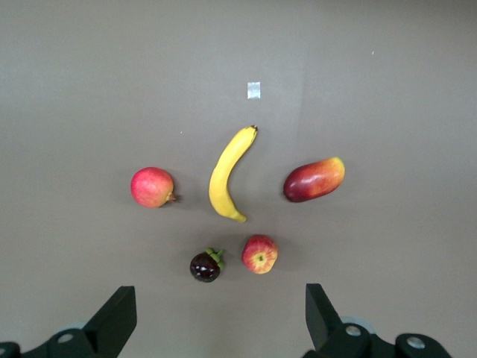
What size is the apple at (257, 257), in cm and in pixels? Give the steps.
Real size ≈ 7.0 cm
Edges: (250, 270), (269, 237)
Apparent size = sqrt((269 - 250)^2 + (270 - 237)^2) = 38 px
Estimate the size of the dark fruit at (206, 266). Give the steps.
Real size ≈ 6.4 cm
Edges: (206, 249), (206, 282)
Apparent size = 282 - 249 = 33 px
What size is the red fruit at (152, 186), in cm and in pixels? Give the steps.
Real size ≈ 7.8 cm
Edges: (130, 190), (173, 184)
Apparent size = sqrt((173 - 130)^2 + (190 - 184)^2) = 43 px
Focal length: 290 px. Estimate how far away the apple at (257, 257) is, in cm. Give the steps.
Distance = focal length * real size / apparent size = 290 * 7.0 / 38 = 53.4 cm
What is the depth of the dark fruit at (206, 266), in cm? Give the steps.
Distance = focal length * real size / apparent size = 290 * 6.4 / 33 = 56.2 cm
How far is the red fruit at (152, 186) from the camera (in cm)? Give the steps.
Distance = focal length * real size / apparent size = 290 * 7.8 / 43 = 52.6 cm
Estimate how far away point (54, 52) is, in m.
0.557
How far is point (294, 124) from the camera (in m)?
0.558
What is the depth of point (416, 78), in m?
0.533
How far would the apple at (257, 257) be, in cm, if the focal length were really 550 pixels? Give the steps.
Distance = focal length * real size / apparent size = 550 * 7.0 / 38 = 101.3 cm
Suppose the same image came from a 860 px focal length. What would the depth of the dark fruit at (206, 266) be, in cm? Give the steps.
Distance = focal length * real size / apparent size = 860 * 6.4 / 33 = 166.8 cm
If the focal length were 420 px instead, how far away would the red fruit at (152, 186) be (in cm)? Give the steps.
Distance = focal length * real size / apparent size = 420 * 7.8 / 43 = 76.2 cm
